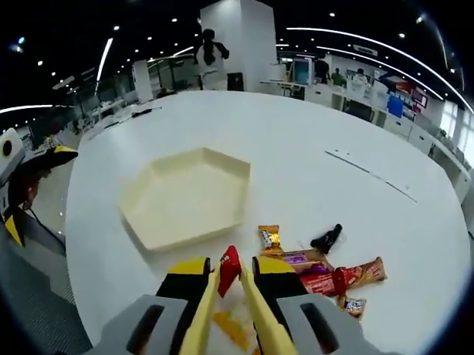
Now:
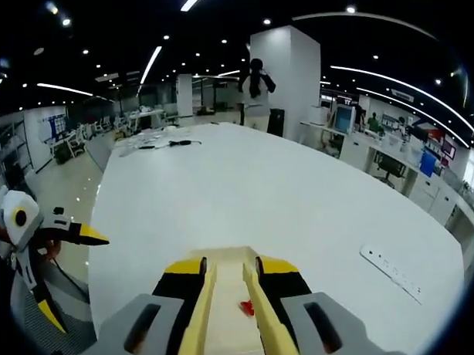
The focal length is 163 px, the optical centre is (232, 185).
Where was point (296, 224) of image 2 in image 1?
[253, 136]
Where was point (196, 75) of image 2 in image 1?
[151, 59]
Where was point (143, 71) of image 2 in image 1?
[97, 67]
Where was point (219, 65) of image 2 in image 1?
[173, 45]
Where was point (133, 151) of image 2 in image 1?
[100, 132]
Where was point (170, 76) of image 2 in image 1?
[126, 66]
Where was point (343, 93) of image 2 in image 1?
[303, 53]
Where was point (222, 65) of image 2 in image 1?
[176, 44]
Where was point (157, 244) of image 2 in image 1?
[125, 176]
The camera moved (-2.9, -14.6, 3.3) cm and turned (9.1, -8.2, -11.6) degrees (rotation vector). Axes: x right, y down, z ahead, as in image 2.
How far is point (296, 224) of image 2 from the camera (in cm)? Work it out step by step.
In image 1: (253, 136)
Lens distortion: too large to triangulate
Depth by eye ≈ 39.0 cm
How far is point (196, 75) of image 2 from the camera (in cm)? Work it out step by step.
In image 1: (151, 59)
Lens distortion: too large to triangulate
Depth by eye ≈ 499.1 cm
